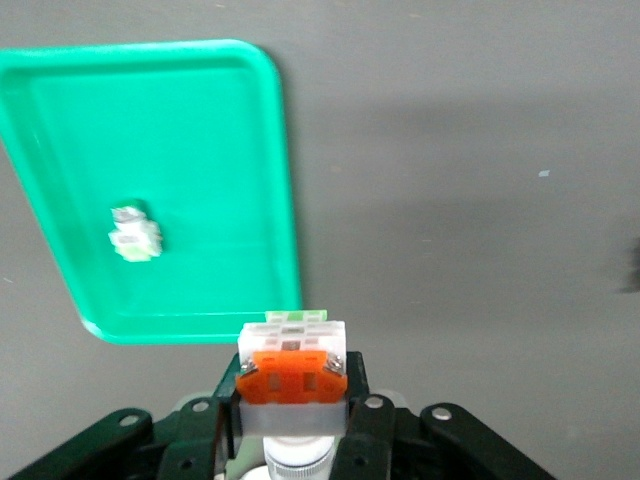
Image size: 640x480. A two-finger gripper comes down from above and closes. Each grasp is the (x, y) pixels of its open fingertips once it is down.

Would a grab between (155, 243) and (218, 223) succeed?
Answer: No

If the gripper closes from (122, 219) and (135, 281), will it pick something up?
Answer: No

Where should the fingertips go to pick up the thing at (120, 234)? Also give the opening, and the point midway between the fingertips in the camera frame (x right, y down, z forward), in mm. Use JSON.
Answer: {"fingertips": [[109, 232], [171, 230]], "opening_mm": 71, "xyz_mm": [-202, -14, 427]}

